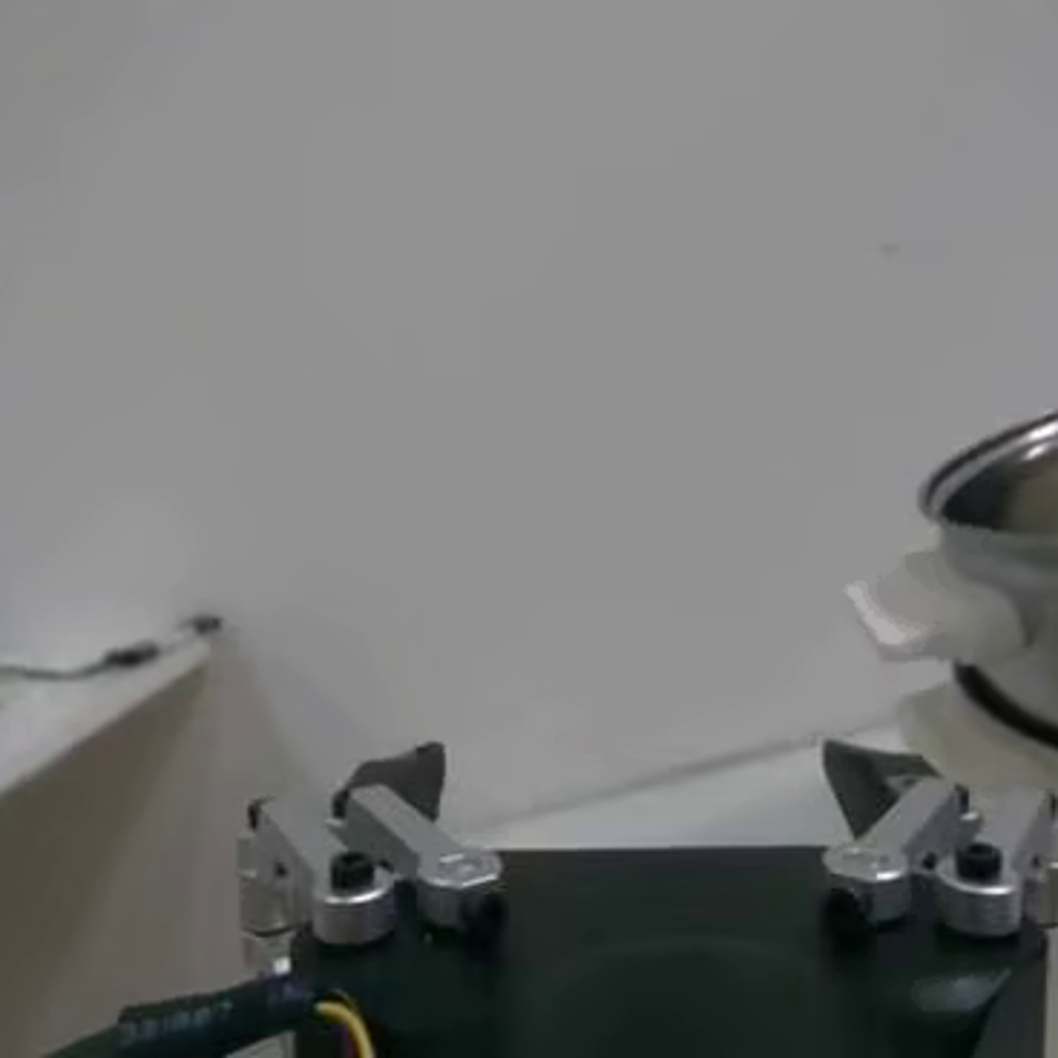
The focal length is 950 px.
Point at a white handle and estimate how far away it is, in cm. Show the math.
Location: (932, 616)
Endpoints: (878, 644), (986, 590)
Size in the image = sqrt((986 - 878)**2 + (644 - 590)**2) = 121 px
Actual size ~ 4.0 cm
Depth = focal length * actual size / size in the image = 950 * 4.0 / 121 = 31.4 cm
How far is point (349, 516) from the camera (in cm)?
70.0
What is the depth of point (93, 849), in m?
0.764
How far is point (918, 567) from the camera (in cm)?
35.9
